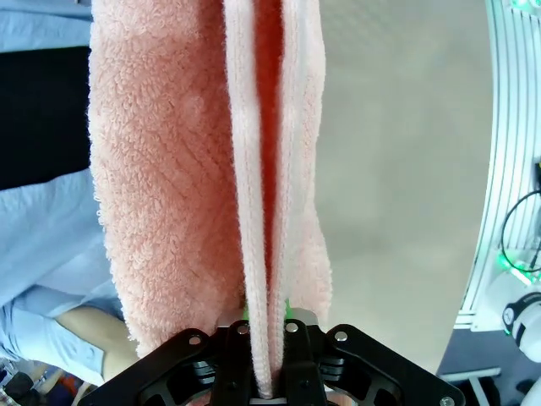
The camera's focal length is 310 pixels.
Depth reading at the spot at pixel (370, 277)?
51.8 cm.
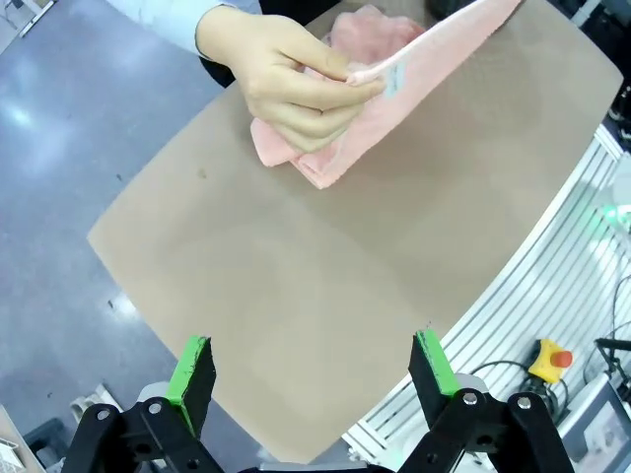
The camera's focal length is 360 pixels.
Depth reading at the spot at pixel (328, 206)?
58.9 cm.
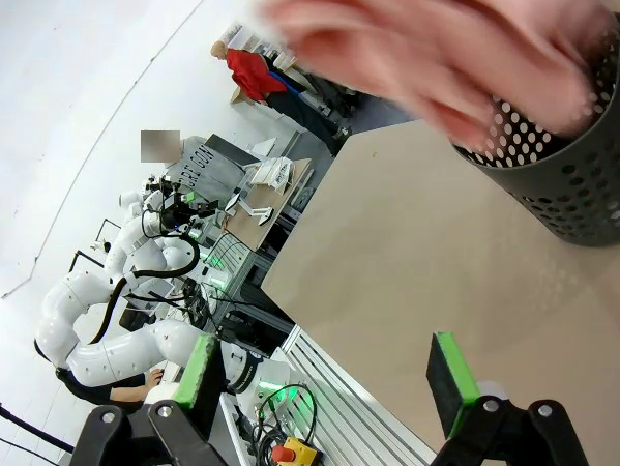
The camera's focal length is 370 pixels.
Depth reading at the spot at pixel (173, 354)?
86.1 cm.
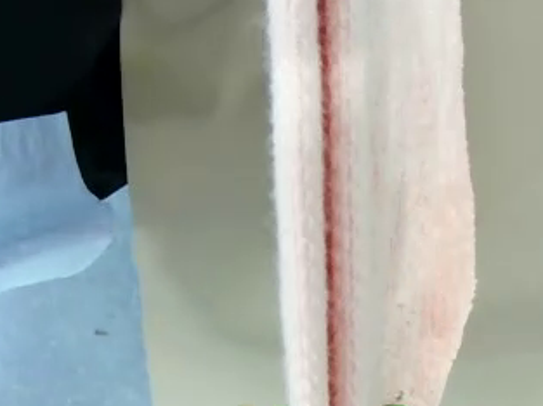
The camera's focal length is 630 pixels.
Depth reading at the spot at pixel (235, 106)?
51.9 cm.
